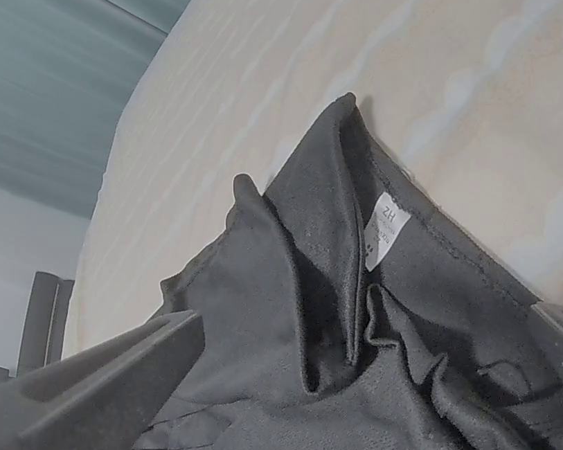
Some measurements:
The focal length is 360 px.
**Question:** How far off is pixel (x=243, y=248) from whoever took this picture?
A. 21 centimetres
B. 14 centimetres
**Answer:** A

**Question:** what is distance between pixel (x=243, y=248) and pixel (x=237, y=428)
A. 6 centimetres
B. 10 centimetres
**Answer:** B

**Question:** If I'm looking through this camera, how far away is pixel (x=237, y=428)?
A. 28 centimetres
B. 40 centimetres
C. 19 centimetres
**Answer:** C

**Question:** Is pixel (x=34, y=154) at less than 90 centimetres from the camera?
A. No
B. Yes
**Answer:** A

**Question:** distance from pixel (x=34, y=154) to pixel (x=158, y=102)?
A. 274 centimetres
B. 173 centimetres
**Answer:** B

